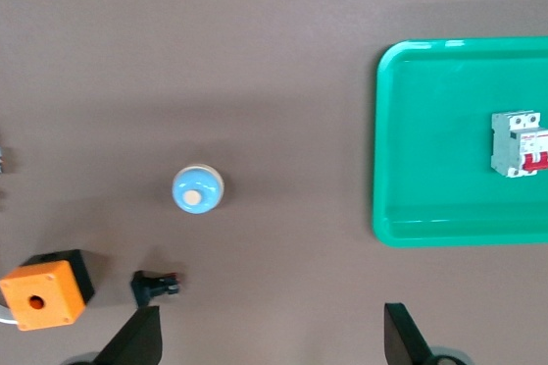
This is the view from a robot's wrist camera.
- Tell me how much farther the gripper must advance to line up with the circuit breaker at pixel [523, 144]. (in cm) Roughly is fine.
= 27
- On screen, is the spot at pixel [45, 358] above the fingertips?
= no
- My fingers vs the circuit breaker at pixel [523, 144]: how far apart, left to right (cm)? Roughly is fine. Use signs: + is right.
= 27
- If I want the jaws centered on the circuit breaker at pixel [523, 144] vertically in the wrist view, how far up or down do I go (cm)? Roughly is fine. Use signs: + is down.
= -6
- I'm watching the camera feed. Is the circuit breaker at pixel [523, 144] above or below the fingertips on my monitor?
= above
